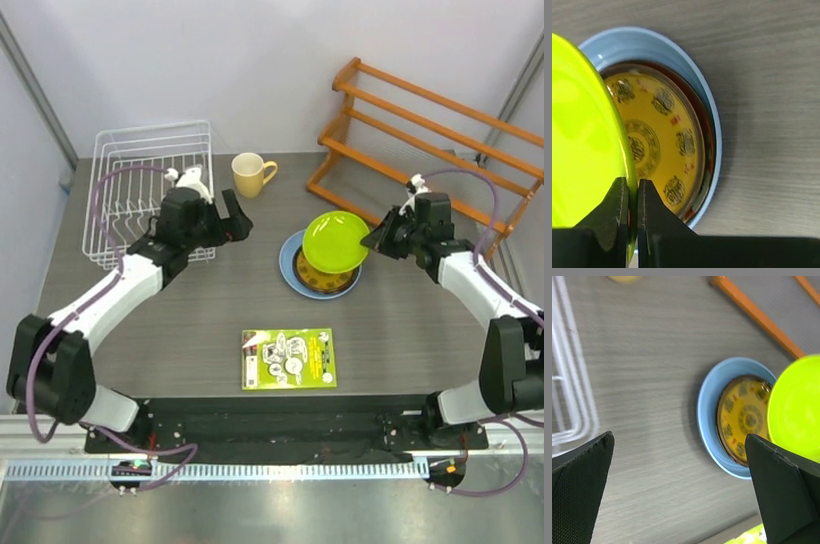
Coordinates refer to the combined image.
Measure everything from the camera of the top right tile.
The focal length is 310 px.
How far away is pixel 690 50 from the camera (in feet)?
0.858

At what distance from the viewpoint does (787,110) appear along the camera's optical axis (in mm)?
232

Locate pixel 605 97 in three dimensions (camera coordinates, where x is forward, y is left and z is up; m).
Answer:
(0.120, 0.032, 0.015)

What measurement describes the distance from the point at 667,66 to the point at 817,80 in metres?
0.107

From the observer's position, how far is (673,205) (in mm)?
249

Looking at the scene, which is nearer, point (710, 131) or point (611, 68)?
point (710, 131)

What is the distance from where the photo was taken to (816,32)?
222 millimetres

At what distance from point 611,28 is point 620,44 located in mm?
39

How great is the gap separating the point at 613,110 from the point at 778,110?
0.490 feet

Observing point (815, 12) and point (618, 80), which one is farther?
point (618, 80)

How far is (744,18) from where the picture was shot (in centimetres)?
24.2

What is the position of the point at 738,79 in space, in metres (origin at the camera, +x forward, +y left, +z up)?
(0.245, -0.040, 0.041)

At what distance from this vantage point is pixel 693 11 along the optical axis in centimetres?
25.9

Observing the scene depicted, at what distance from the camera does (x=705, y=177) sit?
0.235m

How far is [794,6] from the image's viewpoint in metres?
0.227

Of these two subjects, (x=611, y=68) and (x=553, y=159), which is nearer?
(x=553, y=159)

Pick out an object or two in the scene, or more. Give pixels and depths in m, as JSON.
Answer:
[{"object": "light blue plate", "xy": [706, 102], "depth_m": 0.239}, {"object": "lime green plate", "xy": [558, 133], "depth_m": 0.193}]
